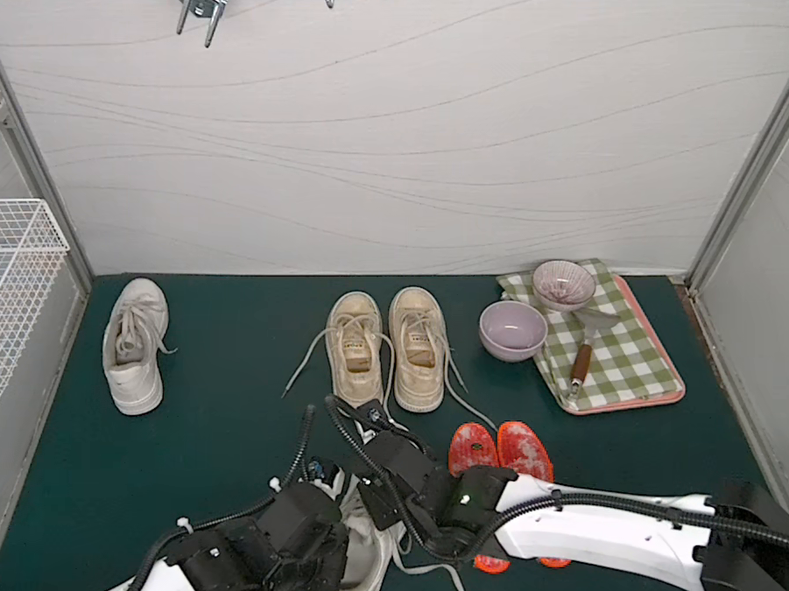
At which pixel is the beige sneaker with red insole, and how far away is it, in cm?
(418, 323), 107.0 cm
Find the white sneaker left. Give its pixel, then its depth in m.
(135, 330), 1.030 m
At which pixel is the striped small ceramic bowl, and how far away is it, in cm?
(562, 285), 120.1 cm
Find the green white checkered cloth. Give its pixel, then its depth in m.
(625, 366), 1.098 m
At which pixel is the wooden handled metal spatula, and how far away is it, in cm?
(590, 320), 117.0 cm
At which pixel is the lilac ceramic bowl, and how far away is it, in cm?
(510, 330), 112.8 cm
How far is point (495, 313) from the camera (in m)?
1.10
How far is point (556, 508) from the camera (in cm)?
55.2
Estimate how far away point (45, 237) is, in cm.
77.4
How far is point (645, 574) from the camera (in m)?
0.51
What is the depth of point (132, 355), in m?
1.06
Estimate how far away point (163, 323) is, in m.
1.15
